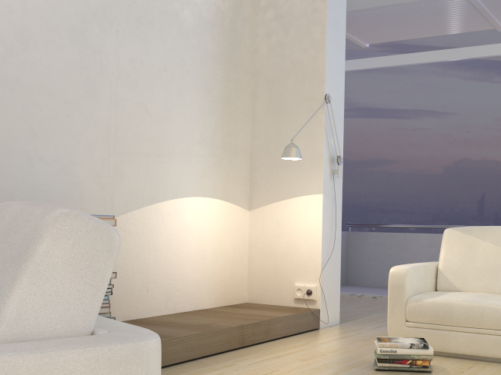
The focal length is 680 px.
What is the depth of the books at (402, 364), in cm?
402.0
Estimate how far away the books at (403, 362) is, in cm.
401.5
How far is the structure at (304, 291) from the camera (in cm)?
552.3
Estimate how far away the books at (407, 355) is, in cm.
402.1
